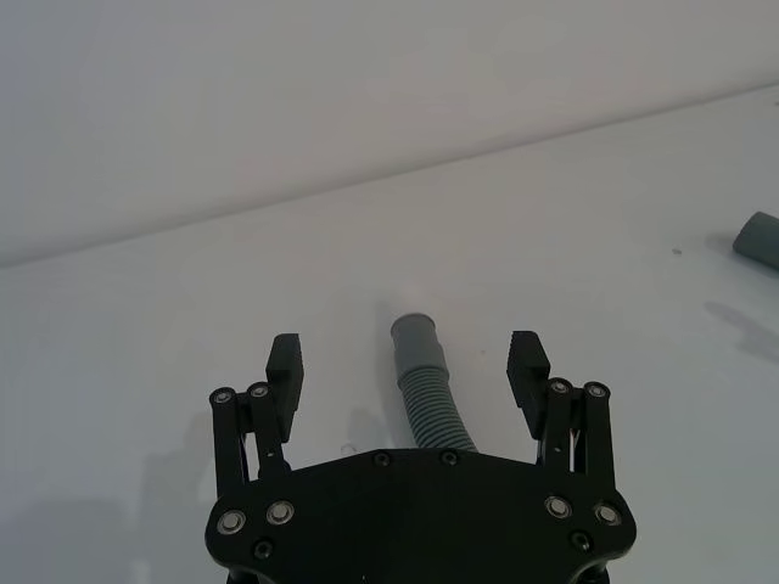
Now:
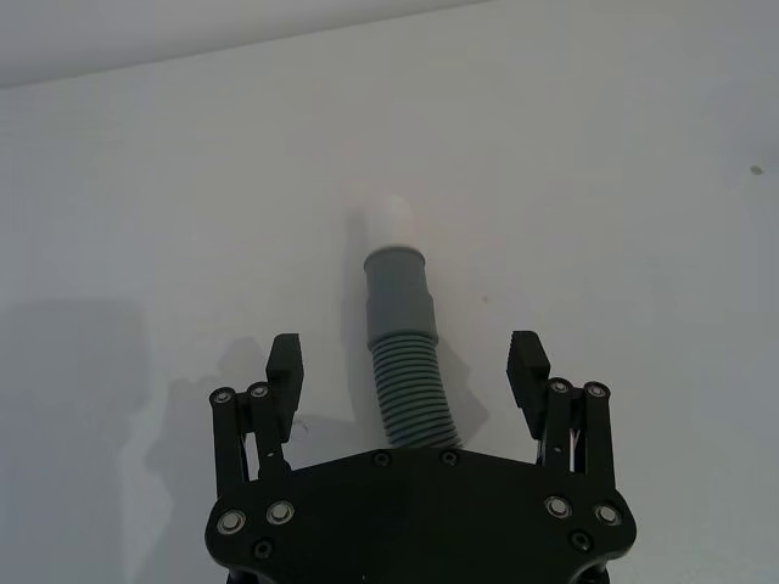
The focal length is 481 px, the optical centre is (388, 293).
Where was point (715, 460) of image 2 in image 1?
[664, 443]
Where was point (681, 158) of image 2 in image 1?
[615, 246]
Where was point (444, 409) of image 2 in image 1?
[454, 406]
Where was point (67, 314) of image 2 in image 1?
[174, 379]
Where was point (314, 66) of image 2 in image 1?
[344, 208]
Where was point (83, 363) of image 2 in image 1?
[187, 411]
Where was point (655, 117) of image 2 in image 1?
[593, 222]
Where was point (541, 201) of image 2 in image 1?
[515, 281]
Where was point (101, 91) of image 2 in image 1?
[195, 234]
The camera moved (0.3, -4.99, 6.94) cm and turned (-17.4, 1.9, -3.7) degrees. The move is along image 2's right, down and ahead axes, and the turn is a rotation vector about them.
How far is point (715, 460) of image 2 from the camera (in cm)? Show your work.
In image 1: (664, 443)
Lens distortion: small
Without the rotation = (664, 443) rotated by (17.4, -1.9, 3.7) degrees = (625, 307)
Parallax in y = 307 - 460 = -153 px
Pixels from centre = 307 - 293 = 14 px
Depth = (focal length × move down - pixels from centre × move ahead) / parallax = (481 × (-4.99) - 14 × 6.94) / (-153) = (-2400.19 - 97.16) / (-153) = -2497.35 / (-153) = 16.3 cm
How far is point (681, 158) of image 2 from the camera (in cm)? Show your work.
In image 1: (615, 246)
Lens distortion: small
Without the rotation = (615, 246) rotated by (17.4, -1.9, 3.7) degrees = (619, 107)
Parallax in x = 619 - 681 = -62 px
Pixels from centre = 619 - 388 = 231 px
Depth = (focal length × move right - pixels from centre × move ahead) / parallax = (481 × 0.3 - 231 × 6.94) / (-62) = (144.3 - 1603.14) / (-62) = -1458.84 / (-62) = 23.5 cm
